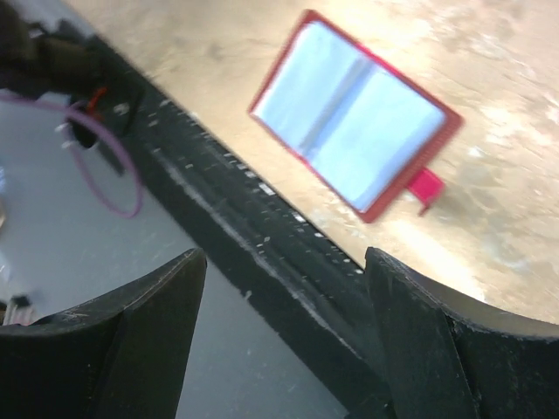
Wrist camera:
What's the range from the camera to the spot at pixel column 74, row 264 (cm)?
Roughly 53.4 cm.
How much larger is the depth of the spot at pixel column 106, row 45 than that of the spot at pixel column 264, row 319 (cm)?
The gap is 8.4 cm.
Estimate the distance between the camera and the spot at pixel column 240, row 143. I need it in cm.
Maybe 34.3 cm.
